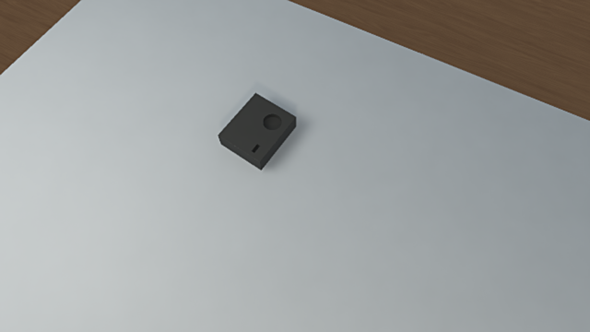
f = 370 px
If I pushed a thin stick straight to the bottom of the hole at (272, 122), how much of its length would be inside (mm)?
7 mm.
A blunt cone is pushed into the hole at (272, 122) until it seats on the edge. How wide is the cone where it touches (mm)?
22 mm.
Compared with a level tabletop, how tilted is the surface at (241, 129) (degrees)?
0 degrees.
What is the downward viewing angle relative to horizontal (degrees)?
65 degrees.
